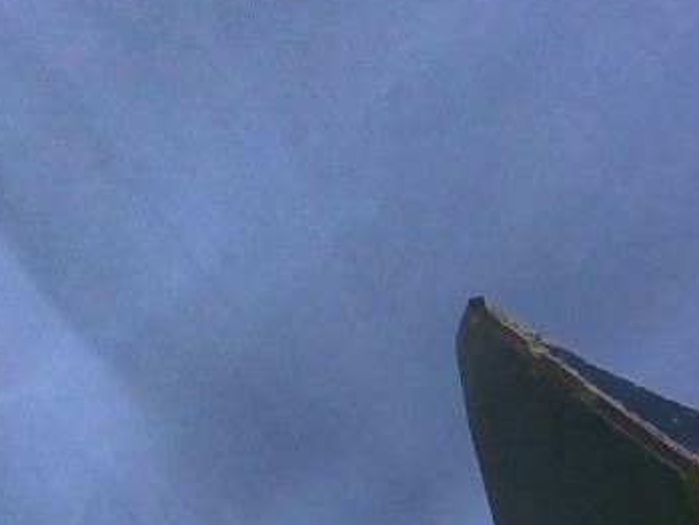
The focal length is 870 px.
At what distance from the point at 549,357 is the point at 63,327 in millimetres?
143

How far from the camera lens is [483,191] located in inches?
9.44

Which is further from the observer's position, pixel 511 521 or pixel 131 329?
pixel 131 329

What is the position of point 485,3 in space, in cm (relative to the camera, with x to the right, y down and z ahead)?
(3.5, -6.9, 23.6)

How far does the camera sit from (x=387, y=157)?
0.234 m

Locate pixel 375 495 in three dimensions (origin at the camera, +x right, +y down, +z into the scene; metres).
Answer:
(0.006, 0.063, 0.240)

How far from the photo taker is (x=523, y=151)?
0.791 ft

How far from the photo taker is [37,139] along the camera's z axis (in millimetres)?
214

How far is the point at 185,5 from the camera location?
219 millimetres

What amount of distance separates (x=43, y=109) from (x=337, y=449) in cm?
11.9

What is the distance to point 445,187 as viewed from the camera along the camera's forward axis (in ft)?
0.780

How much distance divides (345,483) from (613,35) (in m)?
0.141

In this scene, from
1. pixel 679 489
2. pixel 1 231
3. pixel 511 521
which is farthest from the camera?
pixel 1 231

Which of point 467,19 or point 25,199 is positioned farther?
point 467,19

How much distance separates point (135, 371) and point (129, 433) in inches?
0.66

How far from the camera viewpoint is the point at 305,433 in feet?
0.771

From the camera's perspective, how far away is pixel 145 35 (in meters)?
0.218

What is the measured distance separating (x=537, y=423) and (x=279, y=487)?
5.13 inches

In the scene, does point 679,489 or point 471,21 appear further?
point 471,21

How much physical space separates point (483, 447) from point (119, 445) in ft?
0.385

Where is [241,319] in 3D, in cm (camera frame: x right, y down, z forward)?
(-2.9, 1.5, 22.9)

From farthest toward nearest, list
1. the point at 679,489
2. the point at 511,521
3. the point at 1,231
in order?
the point at 1,231 > the point at 511,521 > the point at 679,489

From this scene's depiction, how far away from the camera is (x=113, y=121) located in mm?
218
